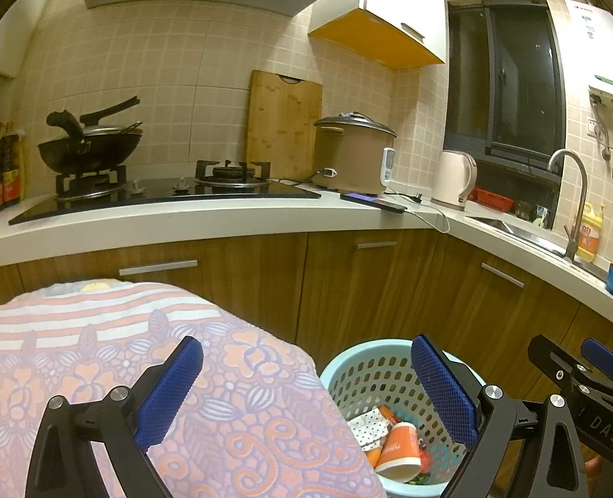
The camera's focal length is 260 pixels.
A straight line from the point at (287, 67) to the basket near (363, 367) would be 109cm long.
Between the pink patterned cloth near (95, 367) and the basket near (363, 367), the object deeper in the scene is the basket.
A string stretched from the pink patterned cloth near (95, 367) to the point at (303, 111) would measure 107cm.
The distance from the camera to the point at (89, 309) is 26cm.
